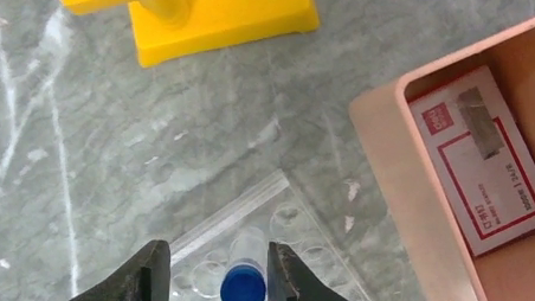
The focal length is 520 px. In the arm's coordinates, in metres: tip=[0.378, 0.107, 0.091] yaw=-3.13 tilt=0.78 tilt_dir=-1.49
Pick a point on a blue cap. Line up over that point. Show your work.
Blue cap: pixel (242, 290)
Spot straight below the gripper: (241, 218)
Offset right in the image ≈ 0.007 m
Offset up in the image ≈ -0.009 m
Image right, in the arm's axes = (cos(yaw), sin(yaw)) = (cos(-3.13), sin(-3.13)) = (-1.000, -0.012)
Image up, in the arm's axes = (-sin(yaw), cos(yaw)) = (0.012, -1.000)
Move = offset right * image right + offset up * image up = 0.007 * (-1.000, -0.012) + (-0.009) * (0.012, -1.000) = (-0.007, 0.009) m
New position = tip + move = (0.378, 0.107) + (-0.007, 0.009) = (0.371, 0.116) m
Distance to move = sqrt((-0.007)^2 + 0.009^2) = 0.011 m
Lined up before the move (within 0.02 m)? 0.011 < 0.02, so yes
